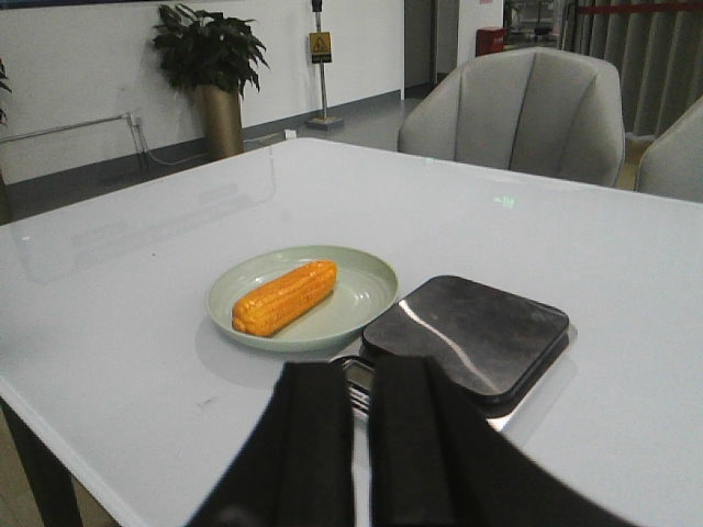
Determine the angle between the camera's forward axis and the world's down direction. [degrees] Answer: 63 degrees
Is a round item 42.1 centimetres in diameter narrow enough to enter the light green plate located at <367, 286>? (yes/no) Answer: No
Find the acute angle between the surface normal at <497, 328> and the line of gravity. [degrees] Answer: 0 degrees
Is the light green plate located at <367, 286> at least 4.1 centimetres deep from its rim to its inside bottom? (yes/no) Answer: No
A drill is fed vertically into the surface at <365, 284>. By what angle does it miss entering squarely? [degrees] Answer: 10 degrees
